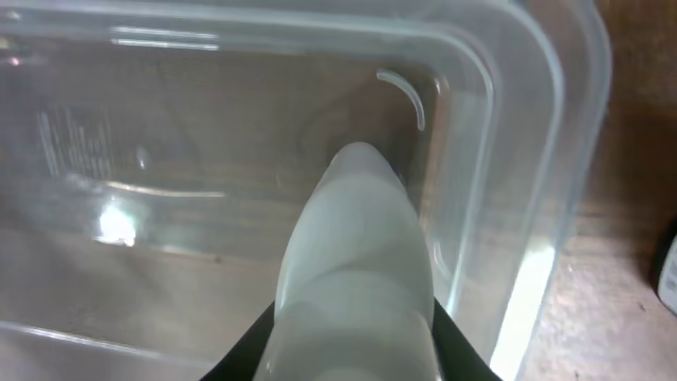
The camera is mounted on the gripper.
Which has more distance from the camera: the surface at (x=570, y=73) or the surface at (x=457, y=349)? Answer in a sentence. The surface at (x=570, y=73), it's more distant.
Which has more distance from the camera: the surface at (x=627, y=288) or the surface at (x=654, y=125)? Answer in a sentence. The surface at (x=627, y=288), it's more distant.
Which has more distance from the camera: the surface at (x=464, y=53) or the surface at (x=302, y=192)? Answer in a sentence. The surface at (x=302, y=192), it's more distant.
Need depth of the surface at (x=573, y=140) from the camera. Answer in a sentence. It's roughly 14.8 cm from the lens.
